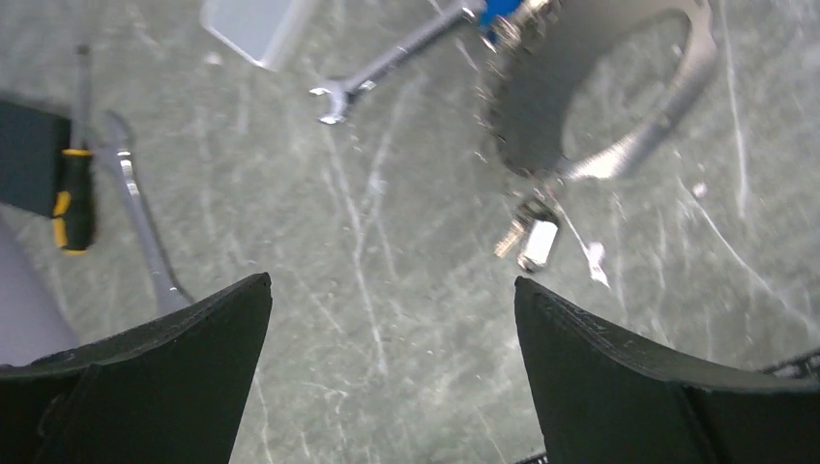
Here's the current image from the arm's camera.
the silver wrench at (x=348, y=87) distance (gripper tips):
23.3 cm
